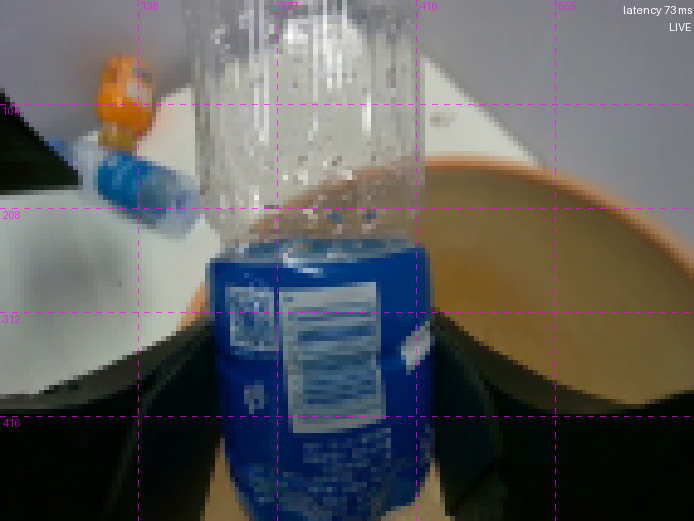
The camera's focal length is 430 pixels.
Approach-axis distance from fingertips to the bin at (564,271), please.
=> 6.2 centimetres
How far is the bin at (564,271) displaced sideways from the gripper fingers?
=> right 12.4 centimetres
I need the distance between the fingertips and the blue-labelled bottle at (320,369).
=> 5.3 centimetres
